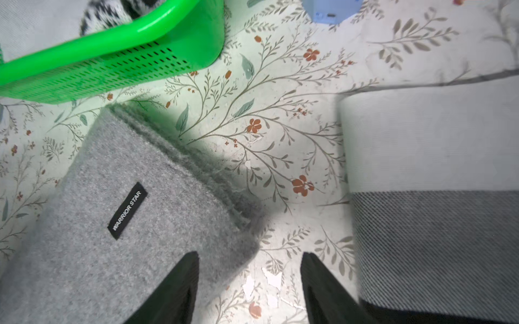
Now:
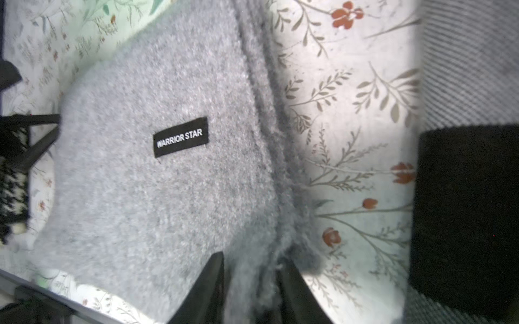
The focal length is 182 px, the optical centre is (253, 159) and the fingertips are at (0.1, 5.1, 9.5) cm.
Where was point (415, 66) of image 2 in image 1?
[350, 234]
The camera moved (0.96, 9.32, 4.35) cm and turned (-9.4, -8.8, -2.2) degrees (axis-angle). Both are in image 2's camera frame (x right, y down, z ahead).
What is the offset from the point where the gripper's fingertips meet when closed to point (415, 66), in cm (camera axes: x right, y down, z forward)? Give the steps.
Same point in image 1: (350, 234)
Lens distortion: small, but non-square pixels can throw off triangulation
Estimated depth ≈ 11.1 cm
Right of the camera ≈ 9.9 cm
Down from the camera ≈ -5.3 cm
Offset = (right, down, depth) - fingertips = (9.9, -5.3, 11.1) - (0.1, 5.1, 9.5) = (9.8, -10.4, 1.6) cm
Between the fingers? no
